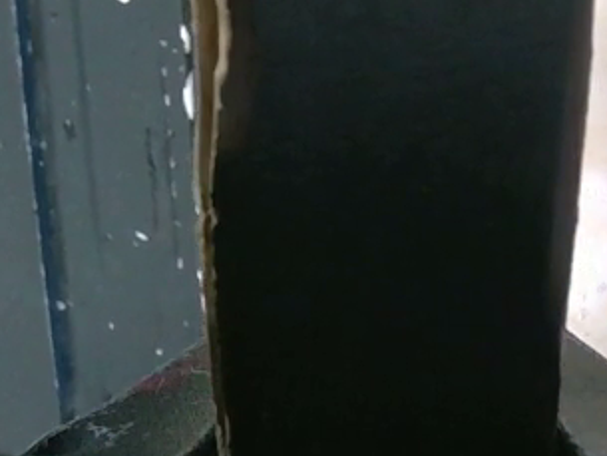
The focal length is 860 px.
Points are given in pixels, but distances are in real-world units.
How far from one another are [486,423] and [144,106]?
232mm

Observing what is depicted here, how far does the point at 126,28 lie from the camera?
0.920 feet

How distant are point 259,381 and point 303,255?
12 mm

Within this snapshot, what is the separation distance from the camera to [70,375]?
1.049ft

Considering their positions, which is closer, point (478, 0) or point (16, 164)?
point (478, 0)

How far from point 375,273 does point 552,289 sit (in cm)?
1.3

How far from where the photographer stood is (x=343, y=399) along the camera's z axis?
6.9 centimetres

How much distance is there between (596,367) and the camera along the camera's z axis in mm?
95

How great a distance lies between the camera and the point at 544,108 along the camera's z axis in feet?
0.192

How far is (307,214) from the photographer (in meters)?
0.064

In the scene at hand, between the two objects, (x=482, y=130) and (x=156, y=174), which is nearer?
(x=482, y=130)

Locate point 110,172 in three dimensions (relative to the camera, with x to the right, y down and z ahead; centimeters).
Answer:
(-6.3, -1.9, 29.5)

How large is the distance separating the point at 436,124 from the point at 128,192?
0.797 ft

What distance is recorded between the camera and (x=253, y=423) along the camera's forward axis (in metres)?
0.079

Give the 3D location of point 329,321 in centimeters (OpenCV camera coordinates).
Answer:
(0.2, 0.7, 6.6)

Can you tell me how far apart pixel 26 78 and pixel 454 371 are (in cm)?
26.2

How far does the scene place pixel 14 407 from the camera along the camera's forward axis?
332 millimetres

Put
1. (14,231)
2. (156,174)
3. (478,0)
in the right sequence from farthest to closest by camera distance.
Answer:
(14,231) → (156,174) → (478,0)

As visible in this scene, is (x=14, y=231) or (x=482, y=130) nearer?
(x=482, y=130)

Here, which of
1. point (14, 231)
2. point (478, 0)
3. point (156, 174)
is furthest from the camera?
point (14, 231)

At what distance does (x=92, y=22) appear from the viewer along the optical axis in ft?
0.937

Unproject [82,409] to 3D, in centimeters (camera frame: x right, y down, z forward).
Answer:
(-7.6, 6.3, 32.1)

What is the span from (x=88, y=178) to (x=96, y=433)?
0.744 feet
